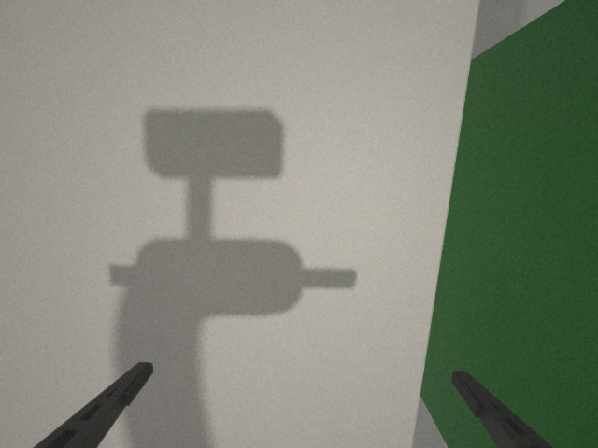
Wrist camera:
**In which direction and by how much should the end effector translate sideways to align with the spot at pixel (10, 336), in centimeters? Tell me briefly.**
Roughly 21.3 centimeters to the left.

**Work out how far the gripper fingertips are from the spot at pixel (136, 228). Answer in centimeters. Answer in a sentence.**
Distance is 15.1 centimeters.

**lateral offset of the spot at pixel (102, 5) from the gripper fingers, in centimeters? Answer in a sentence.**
It comes to 11.8 centimeters to the left.

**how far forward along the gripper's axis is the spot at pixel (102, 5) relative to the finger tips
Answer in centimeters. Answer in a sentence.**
It's 9.8 centimeters.

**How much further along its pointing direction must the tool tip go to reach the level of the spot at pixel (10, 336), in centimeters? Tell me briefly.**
9.4 centimeters from the fingertips.

